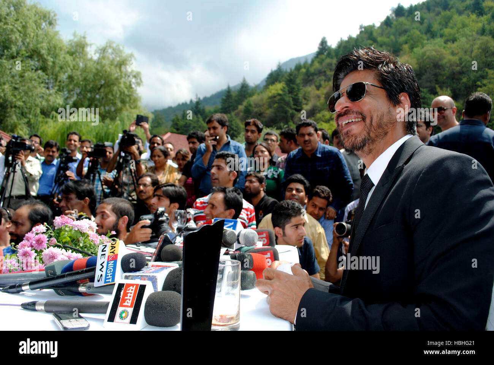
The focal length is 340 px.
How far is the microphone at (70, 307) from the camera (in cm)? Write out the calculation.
Edge pixels: (20, 306), (108, 307)
Physical size across the view ≈ 33.9 cm
Size in pixels = √((108 − 20)² + (307 − 306)²) = 88 px
Distance = focal length × physical size / size in pixels = 340 × 33.9 / 88 = 131.0 cm
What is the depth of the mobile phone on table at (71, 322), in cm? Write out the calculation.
Edge pixels: (55, 321), (87, 321)
Physical size across the view ≈ 11.6 cm
Size in pixels = 87 − 55 = 32 px
Distance = focal length × physical size / size in pixels = 340 × 11.6 / 32 = 123.2 cm
